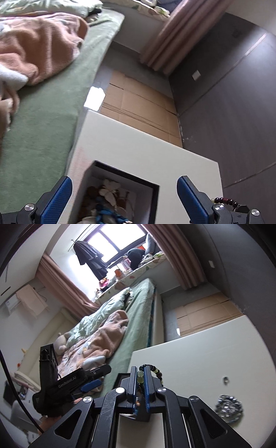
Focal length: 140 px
> Not the pixel distance, the real one: how far is the spot at pixel (110,197) from the white table at (134,143) in millimeters? Reply in plain English.
Close to 131 mm.
> Not the pixel distance, the real one: how far is the green sheet at (40,119) from the spot at pixel (5,175) in millimeters? Reply in plain English.
Close to 113 mm.
> Not the pixel distance, the real one: how far is the spot at pixel (20,168) from the spot at pixel (149,166) in millimeters? Reply in plain English.
Close to 232 mm.
> Not the pixel distance, the real one: how far is the spot at pixel (66,153) from the spot at pixel (123,78) in millimeters? Reply in plain English.
Close to 1105 mm.
> please estimate depth for the green sheet at (40,119)
In millimeters, please. Reply in plain English.
The green sheet at (40,119) sits about 206 mm away.
